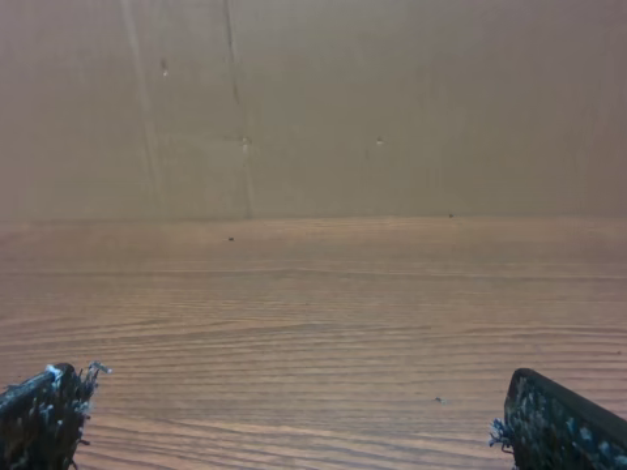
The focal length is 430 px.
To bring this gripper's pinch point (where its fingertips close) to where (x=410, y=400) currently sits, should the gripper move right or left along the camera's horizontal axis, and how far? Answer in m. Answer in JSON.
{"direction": "right", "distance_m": 0.076}

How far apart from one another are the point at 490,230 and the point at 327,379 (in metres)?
0.333

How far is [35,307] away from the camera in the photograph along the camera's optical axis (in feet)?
1.521

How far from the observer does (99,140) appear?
62.7 centimetres

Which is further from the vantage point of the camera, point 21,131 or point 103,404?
point 21,131

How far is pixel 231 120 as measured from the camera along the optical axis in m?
0.595

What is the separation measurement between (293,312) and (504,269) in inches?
9.42

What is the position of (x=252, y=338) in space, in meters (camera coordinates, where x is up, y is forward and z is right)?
(-0.097, 0.395, -0.057)

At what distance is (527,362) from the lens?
34.7cm

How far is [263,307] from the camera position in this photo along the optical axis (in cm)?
43.7

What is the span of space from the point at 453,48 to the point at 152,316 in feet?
1.555

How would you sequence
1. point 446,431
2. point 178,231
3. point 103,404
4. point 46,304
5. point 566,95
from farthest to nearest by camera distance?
point 178,231 → point 566,95 → point 46,304 → point 103,404 → point 446,431

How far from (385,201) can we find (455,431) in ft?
1.223

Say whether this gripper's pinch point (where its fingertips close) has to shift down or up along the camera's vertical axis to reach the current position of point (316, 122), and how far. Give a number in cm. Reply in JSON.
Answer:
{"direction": "up", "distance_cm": 19.0}

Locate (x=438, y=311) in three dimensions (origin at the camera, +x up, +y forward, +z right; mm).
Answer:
(-74, 414, 121)

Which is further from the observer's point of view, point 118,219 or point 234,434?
point 118,219

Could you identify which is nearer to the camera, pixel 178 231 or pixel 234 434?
pixel 234 434

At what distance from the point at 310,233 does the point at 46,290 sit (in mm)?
335

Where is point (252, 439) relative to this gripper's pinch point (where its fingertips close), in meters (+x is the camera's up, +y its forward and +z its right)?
(-0.109, 0.201, -0.040)

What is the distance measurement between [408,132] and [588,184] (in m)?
0.252

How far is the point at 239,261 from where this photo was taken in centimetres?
53.0

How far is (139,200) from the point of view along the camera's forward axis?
0.661m

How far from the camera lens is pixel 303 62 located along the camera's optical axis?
55.3cm

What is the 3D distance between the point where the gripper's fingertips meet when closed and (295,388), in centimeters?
25.7

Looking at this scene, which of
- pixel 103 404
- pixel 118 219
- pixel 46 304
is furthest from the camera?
pixel 118 219

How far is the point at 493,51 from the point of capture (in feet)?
1.718

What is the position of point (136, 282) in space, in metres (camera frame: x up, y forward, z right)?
(-0.057, 0.500, -0.211)
